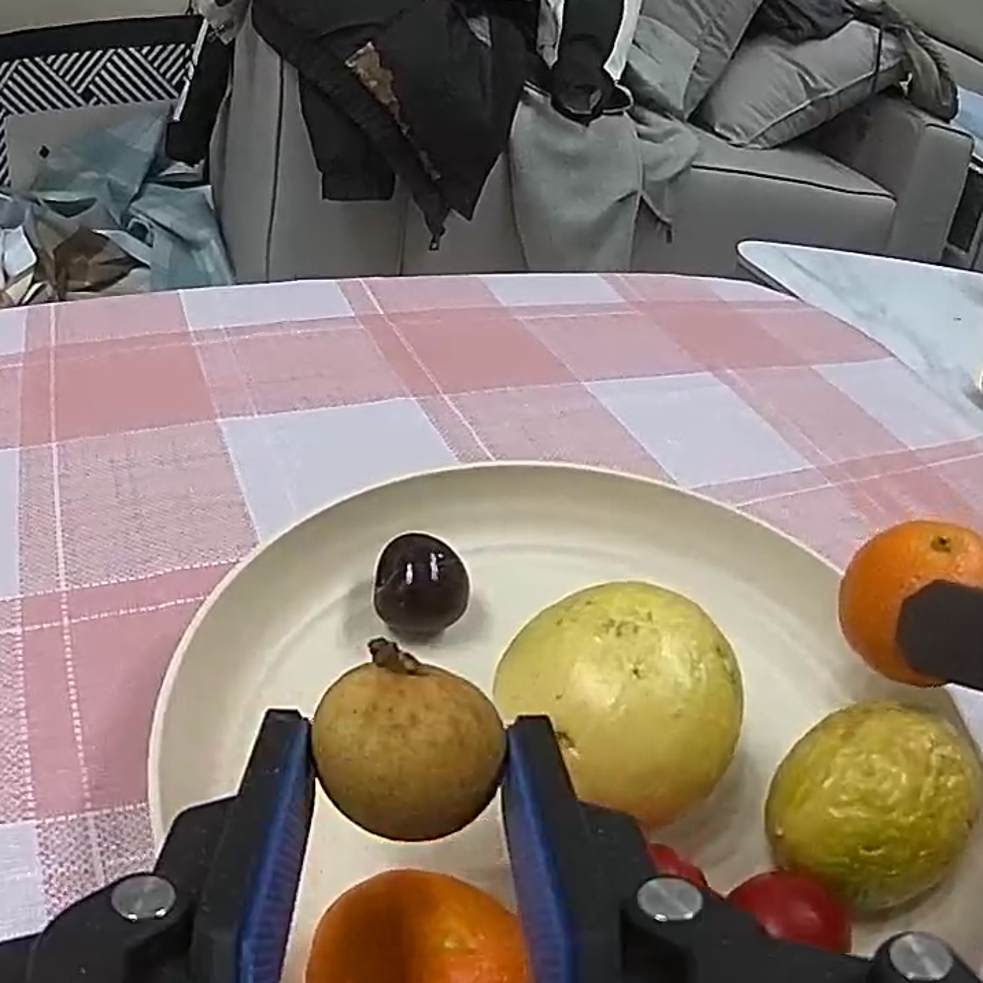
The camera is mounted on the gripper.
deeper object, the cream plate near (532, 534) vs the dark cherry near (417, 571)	the cream plate
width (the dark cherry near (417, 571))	0.024 meters
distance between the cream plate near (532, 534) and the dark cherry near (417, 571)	0.049 meters
